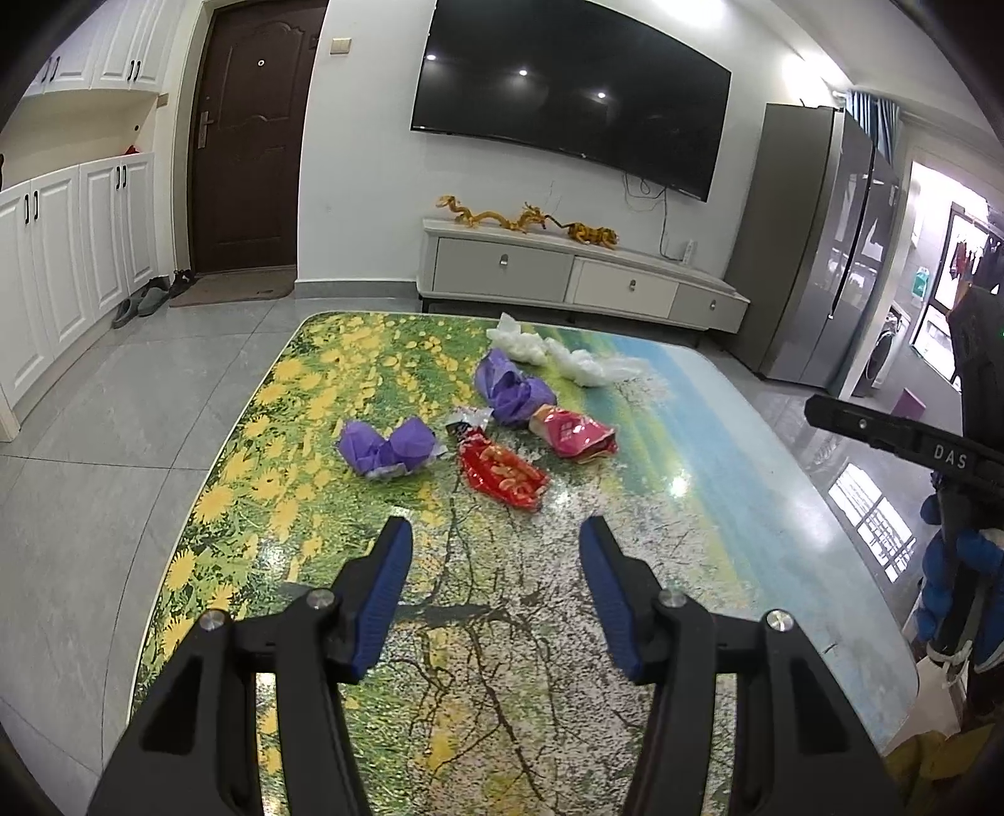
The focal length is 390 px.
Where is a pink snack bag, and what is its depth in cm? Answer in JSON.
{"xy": [575, 434], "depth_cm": 29.4}
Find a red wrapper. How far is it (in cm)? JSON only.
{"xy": [502, 474], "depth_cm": 26.2}
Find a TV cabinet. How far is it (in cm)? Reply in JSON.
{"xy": [584, 283], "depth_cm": 162.4}
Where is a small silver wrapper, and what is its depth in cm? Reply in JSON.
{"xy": [468, 419], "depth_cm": 29.0}
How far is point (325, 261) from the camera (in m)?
1.627
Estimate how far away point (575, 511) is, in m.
0.262
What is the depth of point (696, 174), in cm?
153.3
